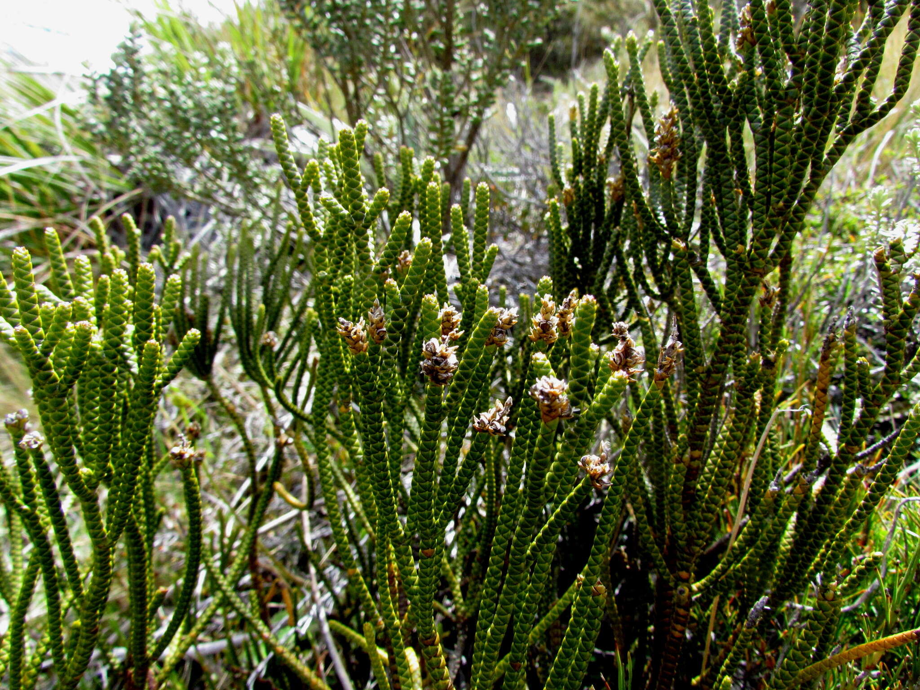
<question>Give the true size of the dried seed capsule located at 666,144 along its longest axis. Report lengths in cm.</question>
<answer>1.5cm.</answer>
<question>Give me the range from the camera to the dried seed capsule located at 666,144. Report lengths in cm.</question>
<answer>14.7cm.</answer>
